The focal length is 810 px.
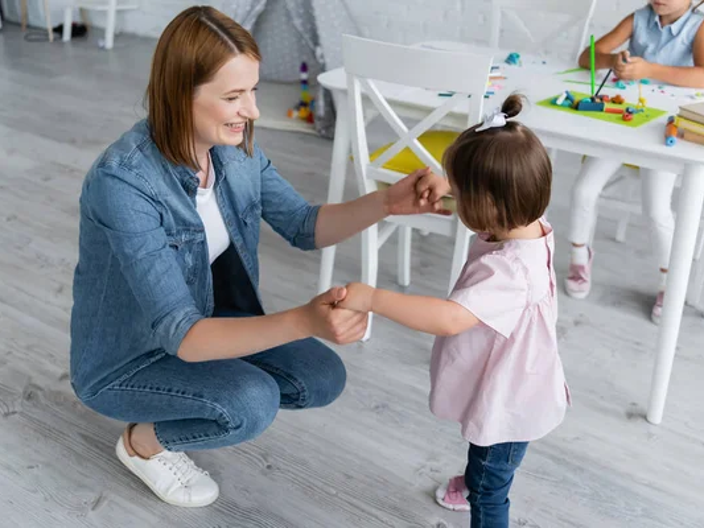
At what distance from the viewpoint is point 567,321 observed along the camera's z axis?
2.20 metres

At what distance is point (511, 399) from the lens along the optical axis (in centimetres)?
129

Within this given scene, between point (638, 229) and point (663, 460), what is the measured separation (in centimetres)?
120

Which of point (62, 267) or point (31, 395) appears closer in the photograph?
point (31, 395)

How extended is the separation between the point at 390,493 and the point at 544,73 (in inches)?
47.4

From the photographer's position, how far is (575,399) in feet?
6.24

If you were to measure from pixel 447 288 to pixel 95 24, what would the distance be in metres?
3.93

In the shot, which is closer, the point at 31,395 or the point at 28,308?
the point at 31,395

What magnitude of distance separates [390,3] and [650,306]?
2362mm

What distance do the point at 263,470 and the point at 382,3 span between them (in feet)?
9.81

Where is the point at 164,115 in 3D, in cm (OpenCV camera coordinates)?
(-29, -23, 124)

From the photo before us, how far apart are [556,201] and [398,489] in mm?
1604

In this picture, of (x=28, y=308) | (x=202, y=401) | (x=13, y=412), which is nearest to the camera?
(x=202, y=401)

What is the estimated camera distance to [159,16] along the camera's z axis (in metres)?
5.03

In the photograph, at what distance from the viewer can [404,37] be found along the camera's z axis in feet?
13.4

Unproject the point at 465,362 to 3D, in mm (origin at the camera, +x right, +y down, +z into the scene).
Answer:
(184, 159, 1303)

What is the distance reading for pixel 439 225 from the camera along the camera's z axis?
6.23 feet

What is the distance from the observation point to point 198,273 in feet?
4.63

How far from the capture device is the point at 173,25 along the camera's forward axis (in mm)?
1206

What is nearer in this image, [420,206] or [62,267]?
[420,206]

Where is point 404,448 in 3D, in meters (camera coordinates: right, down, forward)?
(0.11, 0.40, 1.73)

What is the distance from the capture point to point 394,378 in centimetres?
196

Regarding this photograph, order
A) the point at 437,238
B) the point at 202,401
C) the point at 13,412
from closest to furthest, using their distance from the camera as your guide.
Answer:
1. the point at 202,401
2. the point at 13,412
3. the point at 437,238
